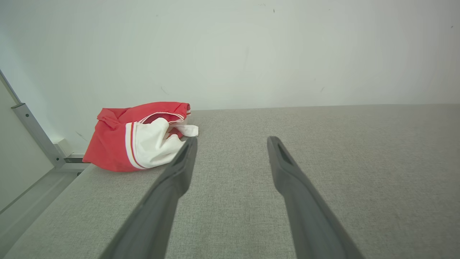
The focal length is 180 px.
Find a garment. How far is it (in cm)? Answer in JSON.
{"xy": [136, 144], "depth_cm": 28.0}
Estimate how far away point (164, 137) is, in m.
0.333
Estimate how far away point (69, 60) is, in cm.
62.3
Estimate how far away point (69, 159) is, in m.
0.800
